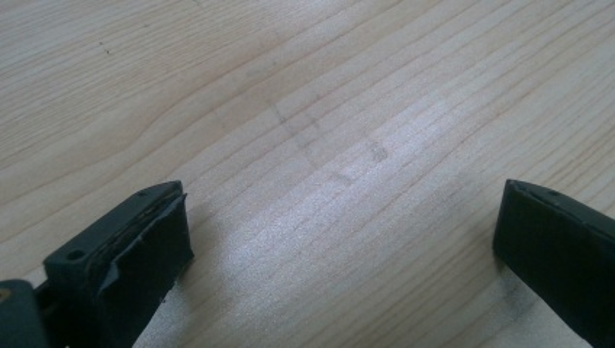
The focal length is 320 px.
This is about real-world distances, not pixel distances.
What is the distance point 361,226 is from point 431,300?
1.17 inches

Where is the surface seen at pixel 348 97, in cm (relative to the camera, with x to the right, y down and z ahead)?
(1.5, -2.9, 11.8)

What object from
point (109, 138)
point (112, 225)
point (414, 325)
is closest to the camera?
point (112, 225)

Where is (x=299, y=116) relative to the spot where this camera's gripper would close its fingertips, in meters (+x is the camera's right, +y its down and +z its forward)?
(-0.013, -0.029, 0.002)

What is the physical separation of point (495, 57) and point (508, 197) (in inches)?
3.06

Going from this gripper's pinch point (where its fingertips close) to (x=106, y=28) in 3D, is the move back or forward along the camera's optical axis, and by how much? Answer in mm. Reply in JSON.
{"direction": "forward", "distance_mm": 18}

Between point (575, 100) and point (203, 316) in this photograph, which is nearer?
point (203, 316)

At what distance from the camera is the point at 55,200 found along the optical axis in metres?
0.10

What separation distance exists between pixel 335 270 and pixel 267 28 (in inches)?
3.94

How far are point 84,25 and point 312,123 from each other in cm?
10.8

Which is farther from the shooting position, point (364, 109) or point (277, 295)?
point (364, 109)

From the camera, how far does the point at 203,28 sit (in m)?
0.13

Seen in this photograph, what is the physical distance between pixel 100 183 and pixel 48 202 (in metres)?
0.02

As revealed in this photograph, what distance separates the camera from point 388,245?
9.9 centimetres

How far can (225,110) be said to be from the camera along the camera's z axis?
0.12m

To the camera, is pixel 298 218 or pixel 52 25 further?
pixel 52 25

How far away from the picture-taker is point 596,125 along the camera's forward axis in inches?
4.50

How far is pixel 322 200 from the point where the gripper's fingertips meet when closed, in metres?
0.01

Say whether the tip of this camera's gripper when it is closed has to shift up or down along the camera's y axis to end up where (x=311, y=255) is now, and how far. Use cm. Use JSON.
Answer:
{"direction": "down", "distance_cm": 1.8}

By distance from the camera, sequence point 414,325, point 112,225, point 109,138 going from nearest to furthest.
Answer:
point 112,225 → point 414,325 → point 109,138

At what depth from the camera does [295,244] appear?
0.326 feet

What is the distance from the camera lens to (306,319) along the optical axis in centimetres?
9.2

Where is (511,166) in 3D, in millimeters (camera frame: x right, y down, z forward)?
(71, -3, 109)

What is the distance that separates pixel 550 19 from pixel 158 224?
0.552ft

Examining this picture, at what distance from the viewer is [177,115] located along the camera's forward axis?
0.12 metres

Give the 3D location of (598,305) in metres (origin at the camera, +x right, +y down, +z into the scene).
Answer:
(0.054, 0.024, 0.058)

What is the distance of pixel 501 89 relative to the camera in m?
0.12
